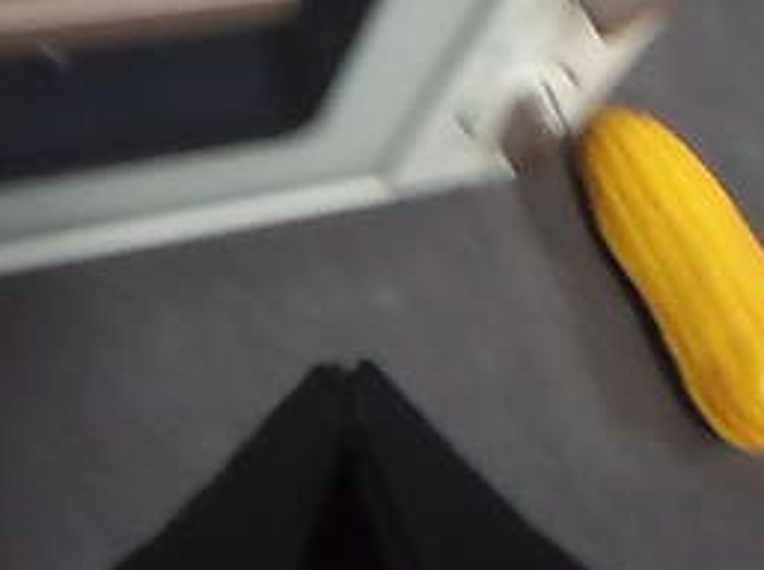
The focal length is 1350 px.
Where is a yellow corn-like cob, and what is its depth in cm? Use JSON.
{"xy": [759, 369], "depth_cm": 43.6}
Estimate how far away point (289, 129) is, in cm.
39.1
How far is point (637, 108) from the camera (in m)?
0.536
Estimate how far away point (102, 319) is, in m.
0.429
